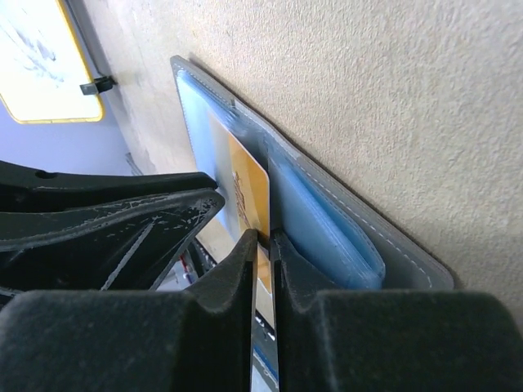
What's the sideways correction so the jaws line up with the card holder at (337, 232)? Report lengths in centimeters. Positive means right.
2.3
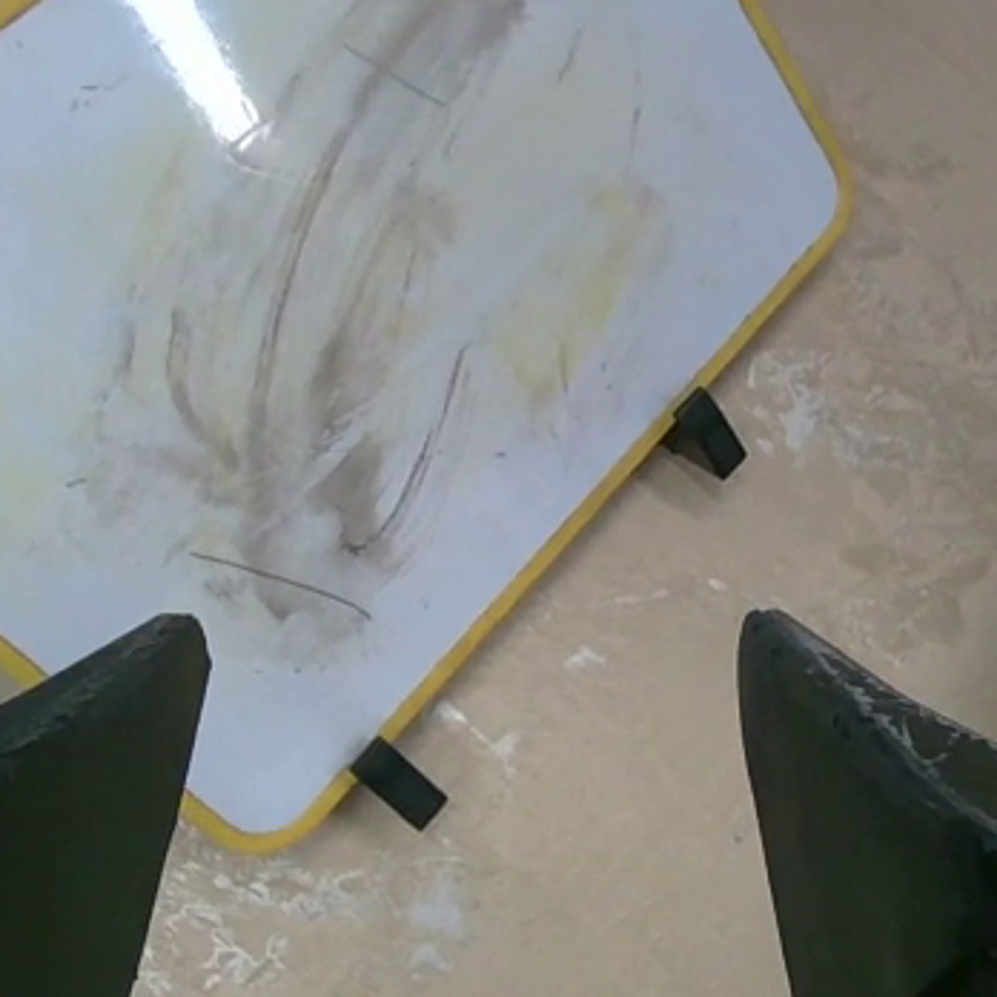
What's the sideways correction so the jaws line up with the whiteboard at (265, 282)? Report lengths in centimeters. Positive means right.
-6.1
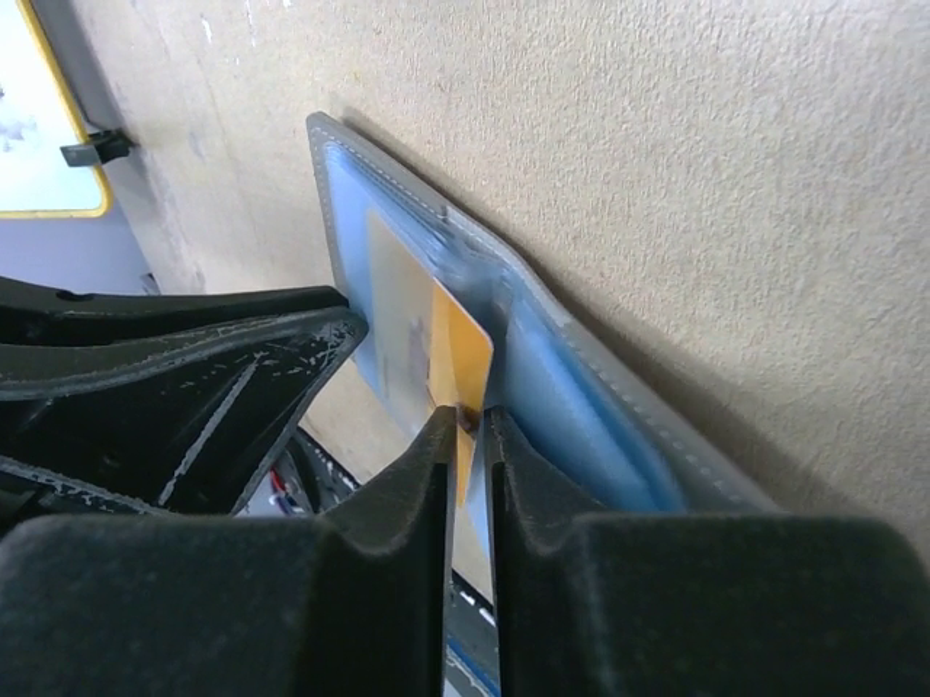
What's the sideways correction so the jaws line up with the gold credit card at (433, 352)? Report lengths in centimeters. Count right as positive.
-1.0
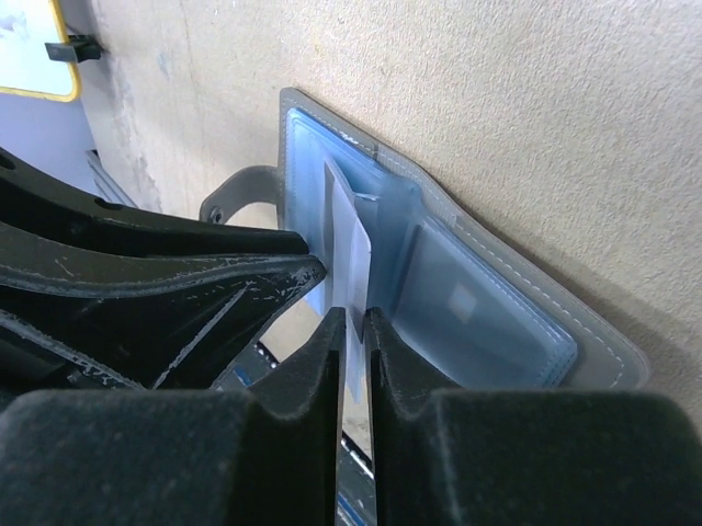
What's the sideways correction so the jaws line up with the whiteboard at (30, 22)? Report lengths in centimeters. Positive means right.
-27.2
